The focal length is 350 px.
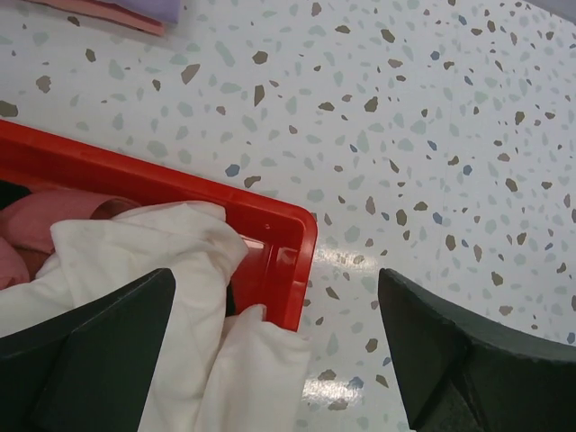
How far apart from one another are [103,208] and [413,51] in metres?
0.41

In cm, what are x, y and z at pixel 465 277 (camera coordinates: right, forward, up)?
(20.4, 41.3, -7.0)

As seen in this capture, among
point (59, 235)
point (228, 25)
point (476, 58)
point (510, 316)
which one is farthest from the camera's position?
point (476, 58)

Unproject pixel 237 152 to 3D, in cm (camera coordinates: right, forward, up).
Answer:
(-5.8, 36.1, 6.8)

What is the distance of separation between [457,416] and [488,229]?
1.348 feet

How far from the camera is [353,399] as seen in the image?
352 millimetres

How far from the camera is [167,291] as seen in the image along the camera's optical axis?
140mm

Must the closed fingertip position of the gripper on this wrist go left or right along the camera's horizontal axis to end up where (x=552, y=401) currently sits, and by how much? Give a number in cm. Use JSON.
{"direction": "right", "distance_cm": 4.8}

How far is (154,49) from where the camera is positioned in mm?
356

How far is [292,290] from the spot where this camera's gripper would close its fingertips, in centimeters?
12.9

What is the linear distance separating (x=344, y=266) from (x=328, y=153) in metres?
0.13

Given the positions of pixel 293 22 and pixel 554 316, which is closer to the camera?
pixel 293 22

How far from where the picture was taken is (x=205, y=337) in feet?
0.87

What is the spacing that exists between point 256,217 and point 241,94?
15.6 cm

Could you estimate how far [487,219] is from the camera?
17.16 inches

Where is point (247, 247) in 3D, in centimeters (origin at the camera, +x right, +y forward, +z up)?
(-3.9, 29.6, -2.4)

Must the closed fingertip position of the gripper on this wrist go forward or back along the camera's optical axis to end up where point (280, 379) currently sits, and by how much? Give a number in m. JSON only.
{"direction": "forward", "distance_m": 0.098}

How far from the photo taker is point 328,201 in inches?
14.99

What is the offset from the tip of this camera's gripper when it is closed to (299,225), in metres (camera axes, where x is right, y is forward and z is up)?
(0.013, 0.138, 0.019)

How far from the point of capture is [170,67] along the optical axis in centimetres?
35.7

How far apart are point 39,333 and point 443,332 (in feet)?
0.32

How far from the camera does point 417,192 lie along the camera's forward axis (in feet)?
1.36

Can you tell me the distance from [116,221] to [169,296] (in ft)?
0.46

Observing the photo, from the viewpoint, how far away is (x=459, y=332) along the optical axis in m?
0.08

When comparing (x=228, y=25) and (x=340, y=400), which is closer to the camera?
(x=340, y=400)

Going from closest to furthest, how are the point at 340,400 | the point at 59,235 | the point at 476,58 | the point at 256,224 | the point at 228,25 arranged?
the point at 59,235 < the point at 256,224 < the point at 340,400 < the point at 228,25 < the point at 476,58

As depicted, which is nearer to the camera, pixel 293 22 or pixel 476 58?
pixel 293 22
